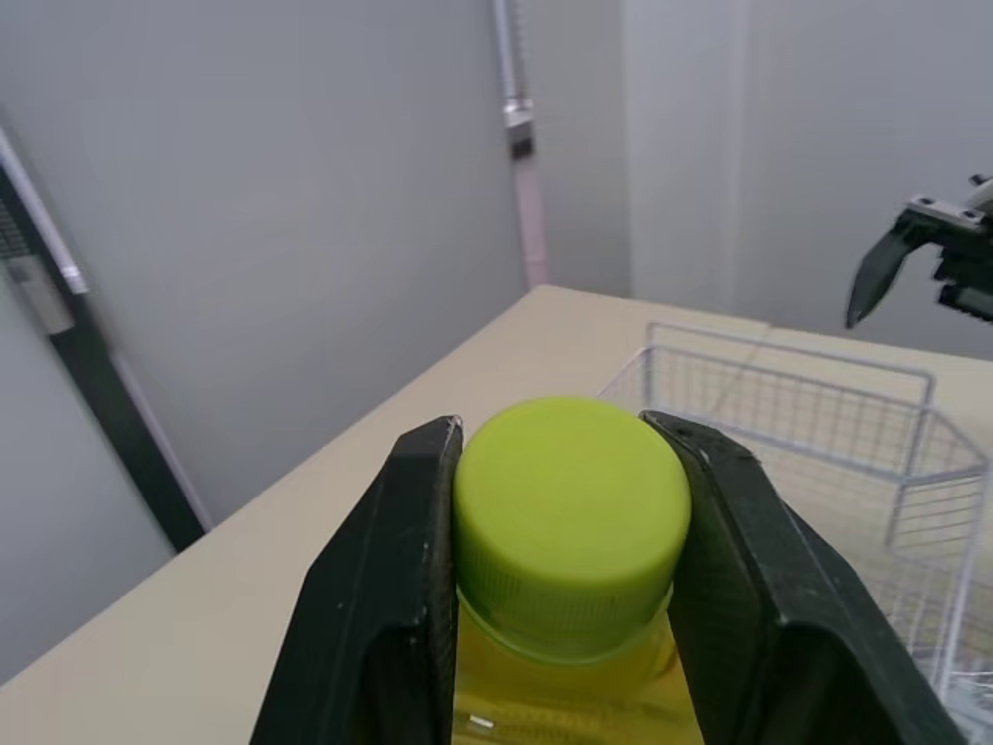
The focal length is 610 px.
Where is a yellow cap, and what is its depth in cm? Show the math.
Position in the image: (570, 492)
Opposite edges: (572, 398), (572, 661)
Span in the image = 661 - 398 = 263 px
Real span: about 3.4 cm
Distance from the camera = focal length * real span / span in the image = 610 * 3.4 / 263 = 7.9 cm
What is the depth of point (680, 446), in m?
0.082
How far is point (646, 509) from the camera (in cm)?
7.4
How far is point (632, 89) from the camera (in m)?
0.906
